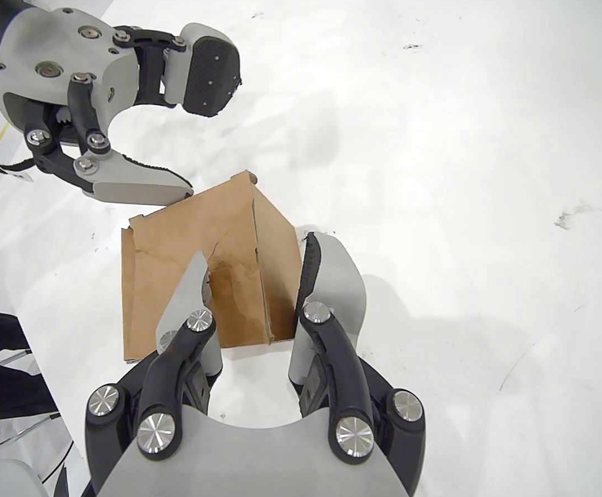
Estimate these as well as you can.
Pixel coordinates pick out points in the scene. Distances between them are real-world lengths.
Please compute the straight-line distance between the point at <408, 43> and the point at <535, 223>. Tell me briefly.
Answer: Best guess: 161 mm.
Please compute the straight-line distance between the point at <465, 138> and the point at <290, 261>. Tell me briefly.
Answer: Best guess: 141 mm.
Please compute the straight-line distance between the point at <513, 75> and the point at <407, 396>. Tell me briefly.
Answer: Best guess: 216 mm.
